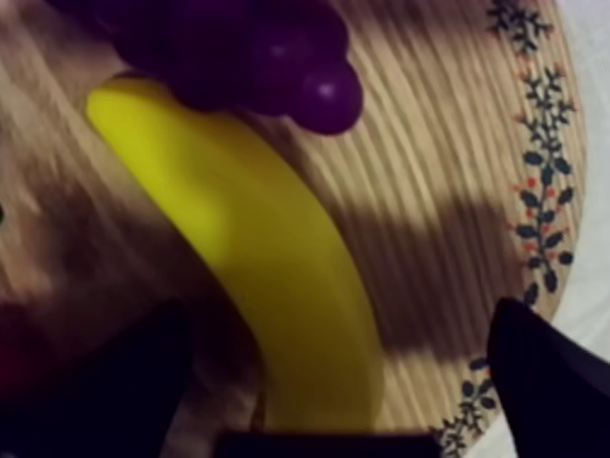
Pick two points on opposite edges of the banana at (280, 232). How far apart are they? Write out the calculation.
True size ≈ 2.9 cm
Edge pixels: (212, 272), (323, 208)
Size in the image = √((323 − 212)² + (272 − 208)²) = 128 px
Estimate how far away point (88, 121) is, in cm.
11.2
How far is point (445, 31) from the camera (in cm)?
12.7
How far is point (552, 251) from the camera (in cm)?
15.1
